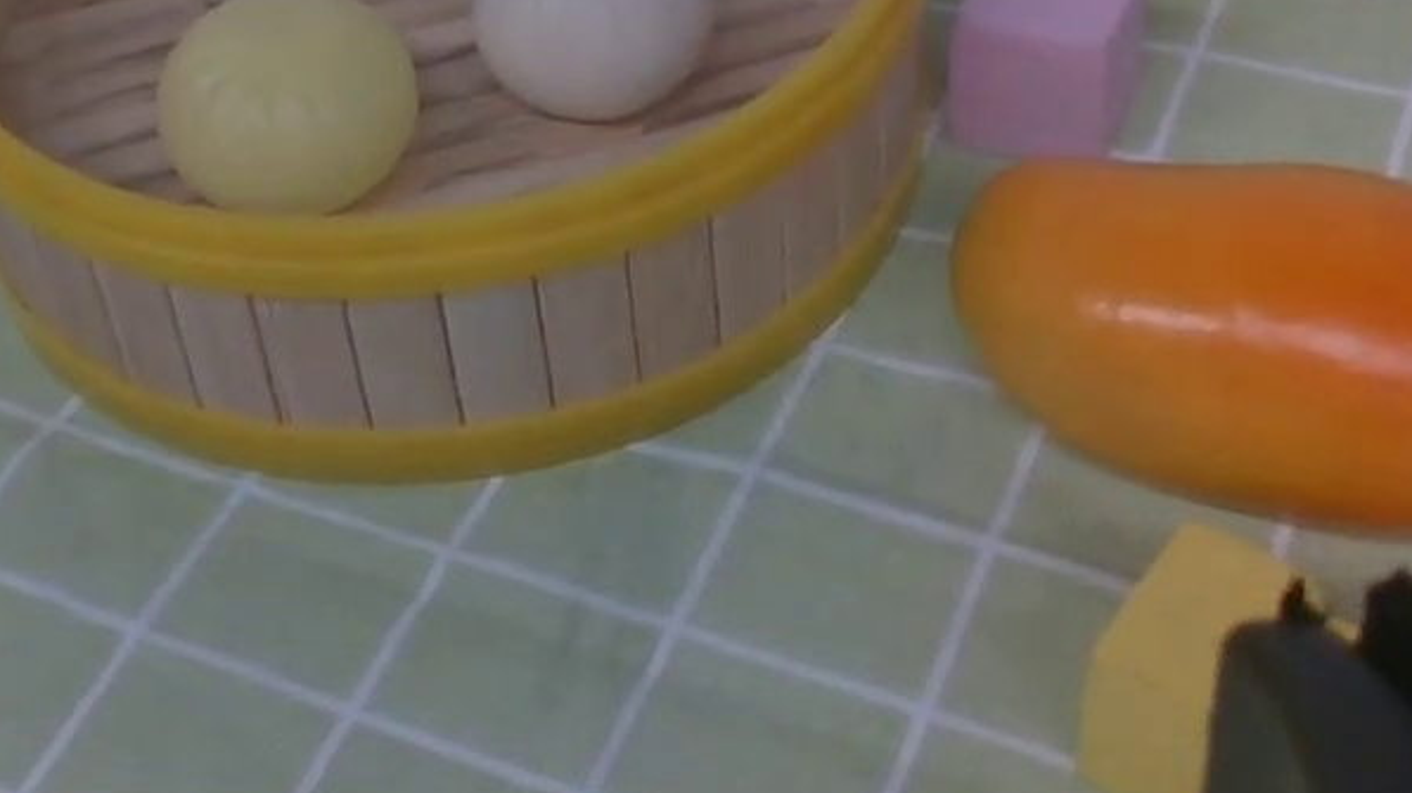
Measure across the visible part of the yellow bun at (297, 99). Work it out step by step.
Real size ≈ 5.3 cm
Edges: (159, 99), (418, 99)
Size in the image = 418 - 159 = 259 px
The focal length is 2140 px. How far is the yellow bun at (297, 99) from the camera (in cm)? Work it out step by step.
Depth = focal length × real size / size in the image = 2140 × 5.3 / 259 = 43.8 cm
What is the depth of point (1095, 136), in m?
0.468
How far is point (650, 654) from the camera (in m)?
0.395
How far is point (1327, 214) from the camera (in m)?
0.381
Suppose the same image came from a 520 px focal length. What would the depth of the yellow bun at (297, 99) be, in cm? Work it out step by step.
Depth = focal length × real size / size in the image = 520 × 5.3 / 259 = 10.6 cm
